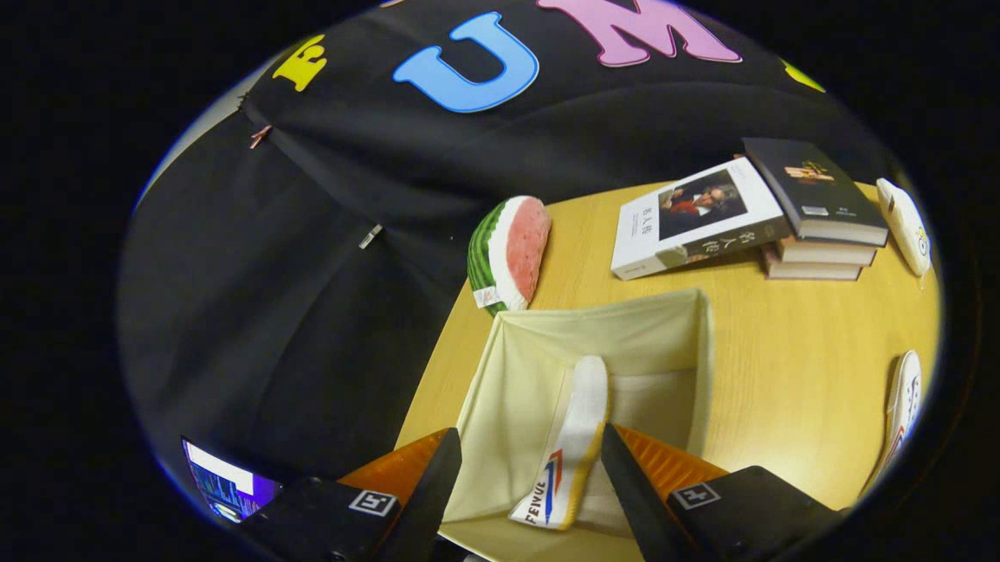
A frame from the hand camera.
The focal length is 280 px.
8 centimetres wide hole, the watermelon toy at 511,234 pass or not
No
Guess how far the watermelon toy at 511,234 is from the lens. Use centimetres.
50.8 centimetres
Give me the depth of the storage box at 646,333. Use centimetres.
24.4 centimetres
